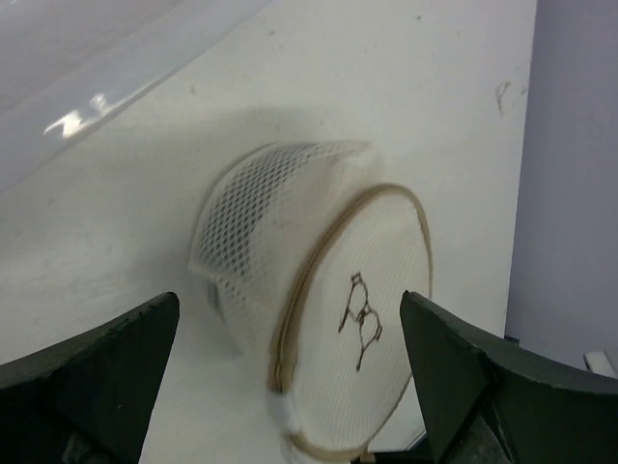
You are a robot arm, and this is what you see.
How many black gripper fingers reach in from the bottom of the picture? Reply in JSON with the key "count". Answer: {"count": 2}
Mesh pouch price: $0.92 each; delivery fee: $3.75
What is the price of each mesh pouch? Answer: Each mesh pouch costs $0.92.
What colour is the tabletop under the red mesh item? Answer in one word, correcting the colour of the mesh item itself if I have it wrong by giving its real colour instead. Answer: White
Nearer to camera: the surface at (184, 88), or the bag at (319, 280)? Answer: bag at (319, 280)
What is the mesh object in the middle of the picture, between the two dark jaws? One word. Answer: Bag
